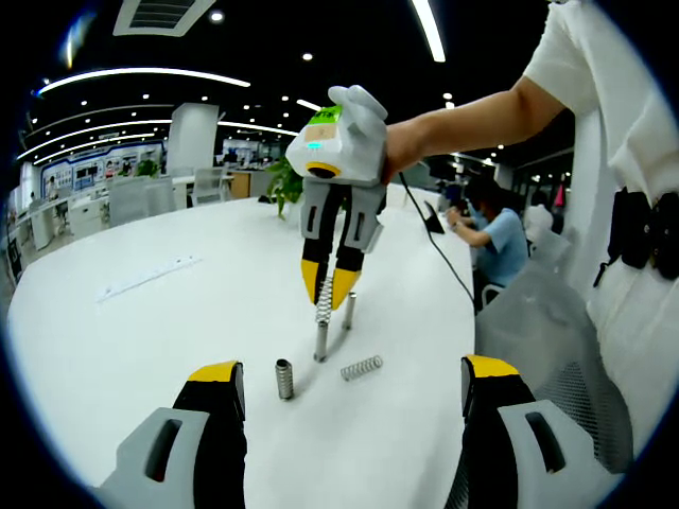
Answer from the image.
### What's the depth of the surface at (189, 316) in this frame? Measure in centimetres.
The depth is 27.7 centimetres.

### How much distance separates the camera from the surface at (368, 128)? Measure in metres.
Somewhere near 0.143 metres.

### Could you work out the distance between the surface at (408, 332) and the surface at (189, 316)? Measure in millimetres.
Around 347 millimetres, point to point.

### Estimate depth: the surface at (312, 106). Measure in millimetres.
4743 millimetres from the camera.

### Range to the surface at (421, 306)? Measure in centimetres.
Looks like 40.5 centimetres.

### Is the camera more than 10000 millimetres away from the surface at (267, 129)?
No

